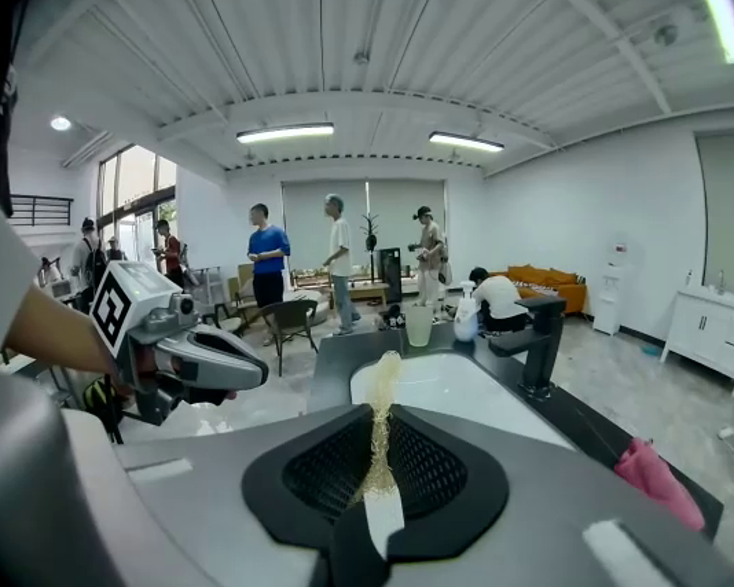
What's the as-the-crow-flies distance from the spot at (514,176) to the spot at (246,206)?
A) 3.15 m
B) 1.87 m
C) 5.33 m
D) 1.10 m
C

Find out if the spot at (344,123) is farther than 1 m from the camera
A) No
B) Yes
B

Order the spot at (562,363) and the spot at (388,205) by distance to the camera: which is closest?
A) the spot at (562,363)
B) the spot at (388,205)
A

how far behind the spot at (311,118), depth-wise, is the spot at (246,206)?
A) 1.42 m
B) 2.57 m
A

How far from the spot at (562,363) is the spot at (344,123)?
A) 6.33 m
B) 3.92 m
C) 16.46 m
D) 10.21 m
B

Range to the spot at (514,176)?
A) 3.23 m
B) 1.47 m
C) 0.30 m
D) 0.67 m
A

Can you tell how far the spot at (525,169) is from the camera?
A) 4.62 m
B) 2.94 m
B

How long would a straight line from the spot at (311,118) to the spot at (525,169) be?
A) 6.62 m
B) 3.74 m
B

